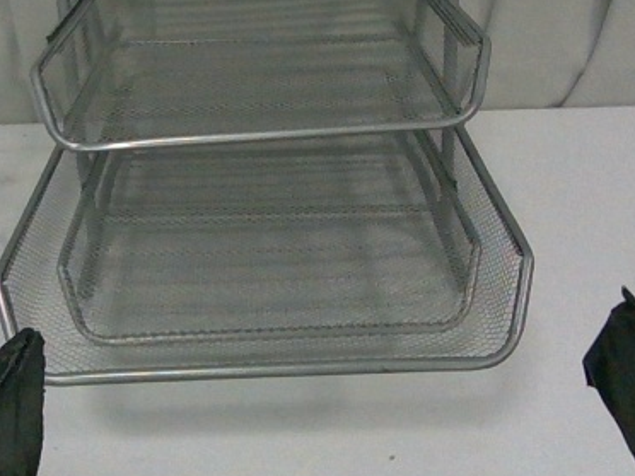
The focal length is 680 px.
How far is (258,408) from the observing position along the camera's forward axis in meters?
0.429

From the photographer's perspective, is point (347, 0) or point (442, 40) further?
point (347, 0)

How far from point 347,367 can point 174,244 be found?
26.4cm

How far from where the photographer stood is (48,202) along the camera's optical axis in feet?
1.263

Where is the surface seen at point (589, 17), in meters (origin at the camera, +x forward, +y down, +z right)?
(0.697, -0.222, 0.272)

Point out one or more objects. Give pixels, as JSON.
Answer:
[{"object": "rack", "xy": [265, 173]}]

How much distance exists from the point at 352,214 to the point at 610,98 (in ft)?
1.162

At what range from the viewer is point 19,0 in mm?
605

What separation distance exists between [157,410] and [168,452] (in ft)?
0.106

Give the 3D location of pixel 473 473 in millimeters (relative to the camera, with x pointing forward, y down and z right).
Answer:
(402, 130, 85)

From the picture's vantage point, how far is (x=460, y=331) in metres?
0.350

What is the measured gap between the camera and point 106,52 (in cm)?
55.8

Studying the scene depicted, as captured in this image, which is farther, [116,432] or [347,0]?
[347,0]

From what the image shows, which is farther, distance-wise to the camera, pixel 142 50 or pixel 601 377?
pixel 142 50

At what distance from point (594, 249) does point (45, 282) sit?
431 millimetres

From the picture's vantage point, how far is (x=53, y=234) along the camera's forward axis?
379 millimetres

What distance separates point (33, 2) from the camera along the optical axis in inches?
23.90

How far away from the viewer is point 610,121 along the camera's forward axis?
2.503 ft
